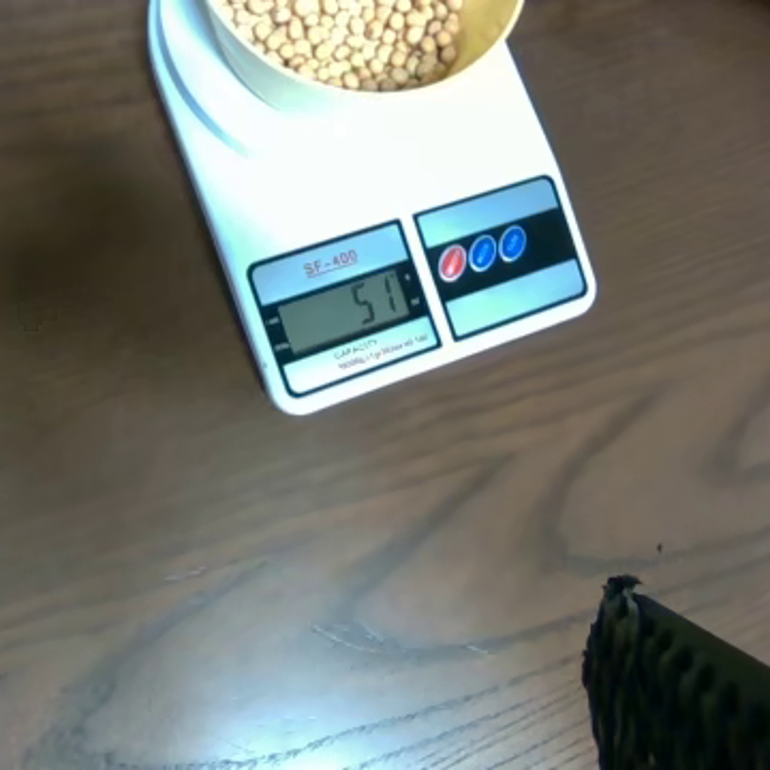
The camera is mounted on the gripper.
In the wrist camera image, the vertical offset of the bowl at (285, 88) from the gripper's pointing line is six centimetres up.
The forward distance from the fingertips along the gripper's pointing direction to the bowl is eighteen centimetres.
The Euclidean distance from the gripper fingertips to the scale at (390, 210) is twenty-two centimetres.
